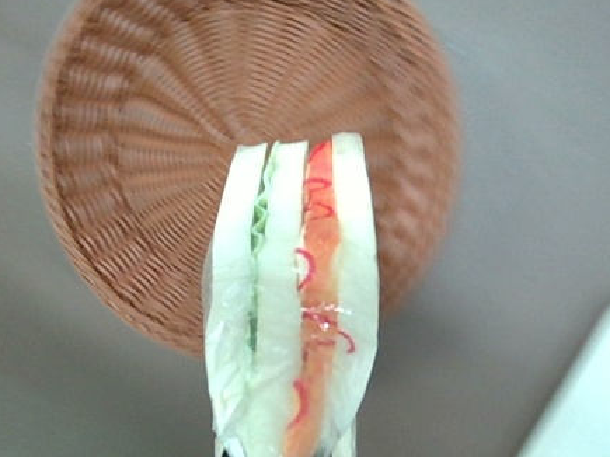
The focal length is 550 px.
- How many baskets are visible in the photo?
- There is one basket visible.
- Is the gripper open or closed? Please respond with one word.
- Closed
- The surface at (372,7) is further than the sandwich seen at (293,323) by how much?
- 20.5 cm
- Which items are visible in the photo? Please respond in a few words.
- A wrapped sandwich and a wicker basket
